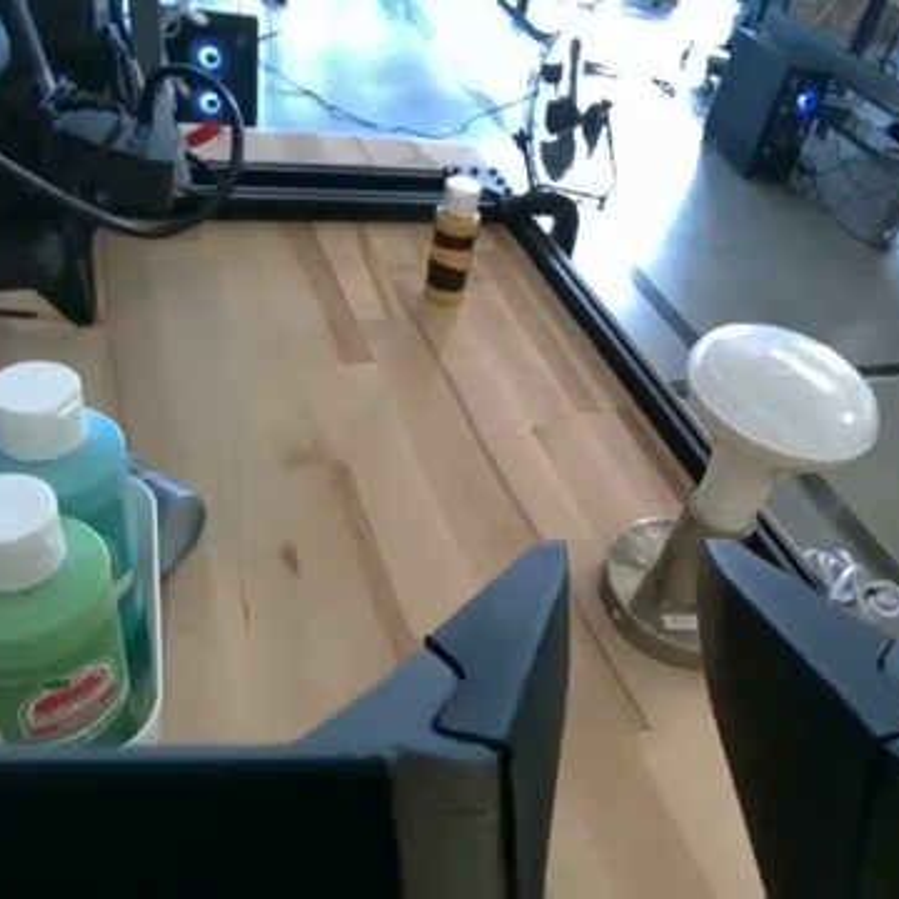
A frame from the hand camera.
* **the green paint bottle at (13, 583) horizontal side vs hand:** Left
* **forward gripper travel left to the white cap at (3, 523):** 10.4 cm
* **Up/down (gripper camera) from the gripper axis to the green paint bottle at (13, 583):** Down
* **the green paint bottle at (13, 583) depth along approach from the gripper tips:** 10.3 cm
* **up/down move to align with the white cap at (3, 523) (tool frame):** 4.3 cm down
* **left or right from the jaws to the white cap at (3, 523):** Left
